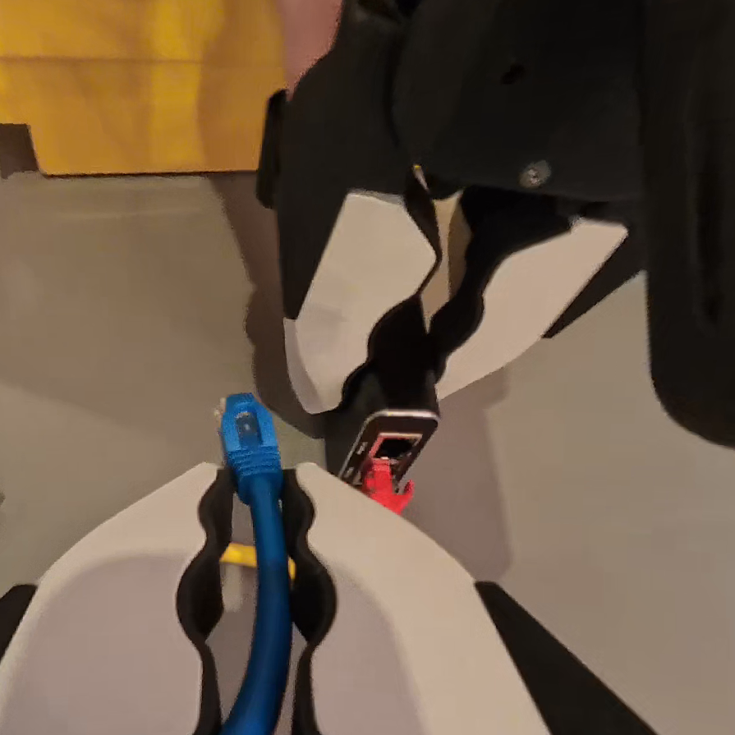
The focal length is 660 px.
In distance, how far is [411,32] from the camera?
4.89 inches

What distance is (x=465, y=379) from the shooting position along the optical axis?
213 millimetres

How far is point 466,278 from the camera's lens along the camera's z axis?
7.62 inches

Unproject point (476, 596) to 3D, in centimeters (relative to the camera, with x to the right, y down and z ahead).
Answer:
(1.5, 3.3, 9.1)

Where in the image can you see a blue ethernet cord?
[267, 582]

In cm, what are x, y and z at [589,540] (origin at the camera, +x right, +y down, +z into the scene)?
(7.8, 6.6, 24.7)

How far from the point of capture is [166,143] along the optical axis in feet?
0.901

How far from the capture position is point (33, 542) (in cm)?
18.4

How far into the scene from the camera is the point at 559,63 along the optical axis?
133 millimetres

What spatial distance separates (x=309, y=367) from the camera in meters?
0.191

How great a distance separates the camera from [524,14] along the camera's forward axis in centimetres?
12.6

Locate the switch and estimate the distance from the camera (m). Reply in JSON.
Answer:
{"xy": [391, 438], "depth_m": 0.195}
